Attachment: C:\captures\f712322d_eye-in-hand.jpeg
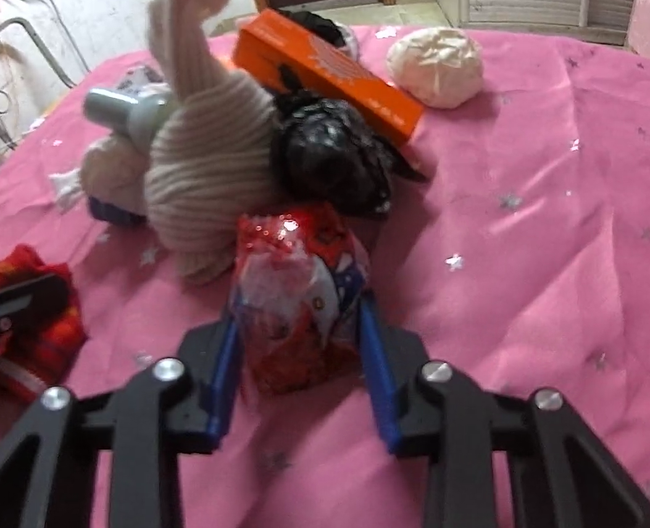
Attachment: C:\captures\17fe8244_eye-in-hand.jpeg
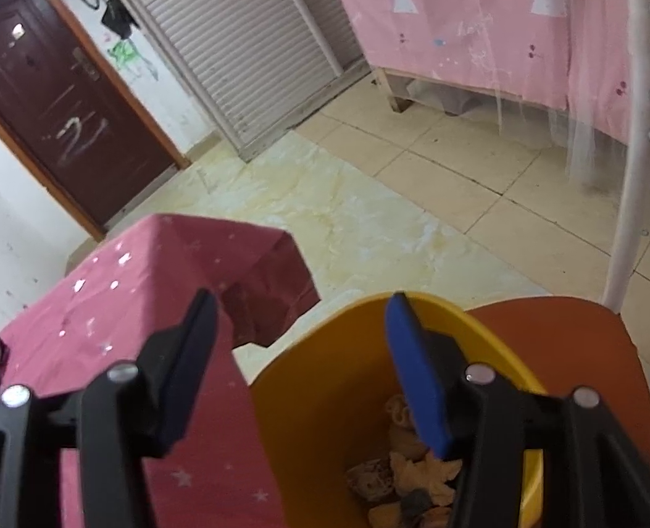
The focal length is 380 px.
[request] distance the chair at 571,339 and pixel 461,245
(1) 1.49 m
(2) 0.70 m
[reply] 2
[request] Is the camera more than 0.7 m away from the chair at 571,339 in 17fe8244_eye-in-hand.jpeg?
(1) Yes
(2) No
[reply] 2
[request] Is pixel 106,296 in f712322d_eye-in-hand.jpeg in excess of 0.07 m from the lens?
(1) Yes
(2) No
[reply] 1
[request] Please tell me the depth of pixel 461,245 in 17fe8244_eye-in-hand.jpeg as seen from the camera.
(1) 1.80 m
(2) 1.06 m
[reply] 2
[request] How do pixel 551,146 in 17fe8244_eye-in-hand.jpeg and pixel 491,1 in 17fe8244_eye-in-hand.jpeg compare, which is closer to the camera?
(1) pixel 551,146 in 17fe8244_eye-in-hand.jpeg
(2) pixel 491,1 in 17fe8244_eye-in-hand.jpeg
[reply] 2
